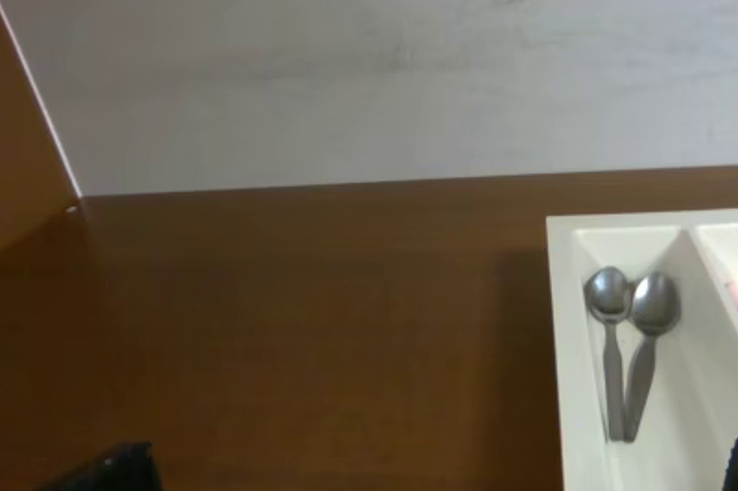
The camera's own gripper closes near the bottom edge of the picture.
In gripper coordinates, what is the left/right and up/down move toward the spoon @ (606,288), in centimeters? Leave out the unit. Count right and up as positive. 10.5, -11.9
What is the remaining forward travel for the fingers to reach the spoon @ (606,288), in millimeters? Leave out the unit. 277
